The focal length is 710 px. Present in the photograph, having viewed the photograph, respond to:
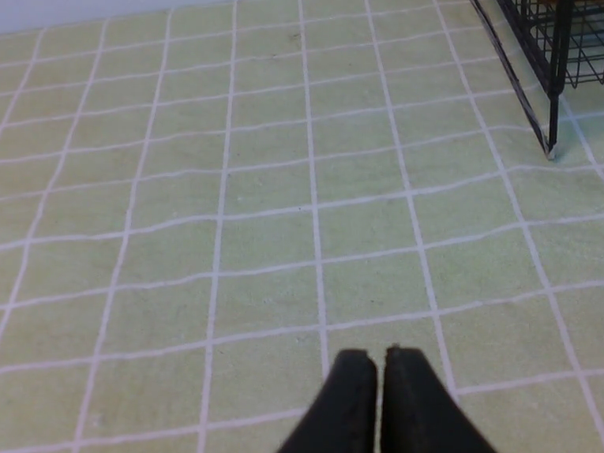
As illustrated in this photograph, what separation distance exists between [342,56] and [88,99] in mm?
164

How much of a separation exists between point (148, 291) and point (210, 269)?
2.9 cm

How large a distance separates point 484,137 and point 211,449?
8.45 inches

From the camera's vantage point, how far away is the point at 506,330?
0.280 meters

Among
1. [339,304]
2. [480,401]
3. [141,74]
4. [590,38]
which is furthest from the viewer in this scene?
[141,74]

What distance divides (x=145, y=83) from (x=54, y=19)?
133mm

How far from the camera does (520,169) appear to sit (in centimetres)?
35.2

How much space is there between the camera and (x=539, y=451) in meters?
0.241

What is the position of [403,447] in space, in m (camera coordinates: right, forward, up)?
(0.013, 0.089, -0.028)

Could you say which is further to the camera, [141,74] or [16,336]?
[141,74]

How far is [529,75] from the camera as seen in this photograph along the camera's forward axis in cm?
41.0

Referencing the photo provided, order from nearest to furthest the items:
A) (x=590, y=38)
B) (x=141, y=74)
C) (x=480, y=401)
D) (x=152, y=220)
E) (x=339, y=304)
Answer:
(x=480, y=401) < (x=339, y=304) < (x=152, y=220) < (x=590, y=38) < (x=141, y=74)

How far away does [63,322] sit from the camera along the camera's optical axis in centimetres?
32.4

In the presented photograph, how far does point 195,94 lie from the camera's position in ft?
1.491

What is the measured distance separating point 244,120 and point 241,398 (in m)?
0.196

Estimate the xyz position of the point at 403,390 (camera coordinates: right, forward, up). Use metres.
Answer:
(0.014, 0.098, -0.023)

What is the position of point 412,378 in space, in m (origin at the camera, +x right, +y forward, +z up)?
(0.016, 0.101, -0.022)

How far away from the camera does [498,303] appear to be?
291 millimetres

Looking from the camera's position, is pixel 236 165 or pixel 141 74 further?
pixel 141 74

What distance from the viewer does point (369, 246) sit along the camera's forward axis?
1.079 ft

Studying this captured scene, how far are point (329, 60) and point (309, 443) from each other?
15.72 inches

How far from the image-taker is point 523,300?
290 mm
